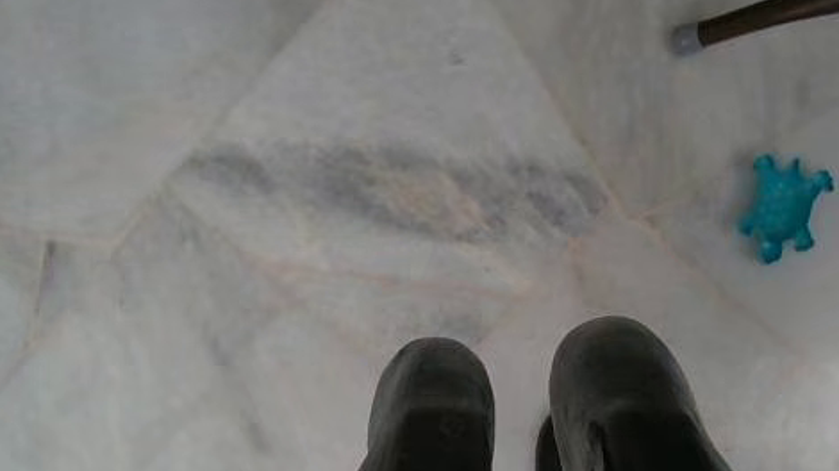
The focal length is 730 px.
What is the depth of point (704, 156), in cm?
63.9
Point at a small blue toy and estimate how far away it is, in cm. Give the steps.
Position in the image: (786, 193)
Endpoints: (772, 261), (798, 159)
Span in pixels = sqrt((798 - 772)^2 + (261 - 159)^2) = 105 px
Physical span ≈ 9.0 cm
Depth = focal length * physical span / span in pixels = 730 * 9.0 / 105 = 62.6 cm
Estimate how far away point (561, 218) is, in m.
0.65
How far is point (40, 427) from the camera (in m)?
0.67
